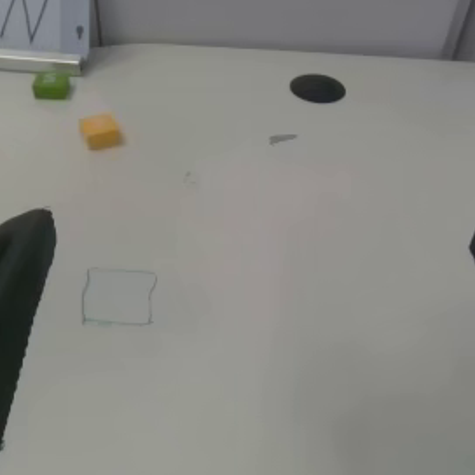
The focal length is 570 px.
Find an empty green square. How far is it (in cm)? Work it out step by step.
Location: (121, 297)
Edges: (82, 295), (150, 298)
Apparent size = sqrt((150 - 82)^2 + (298 - 295)^2) = 68 px
True size ≈ 4.8 cm
Distance from the camera = focal length * true size / apparent size = 570 * 4.8 / 68 = 40.2 cm
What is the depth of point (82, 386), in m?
0.348
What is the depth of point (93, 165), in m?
0.499
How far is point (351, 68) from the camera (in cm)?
63.6
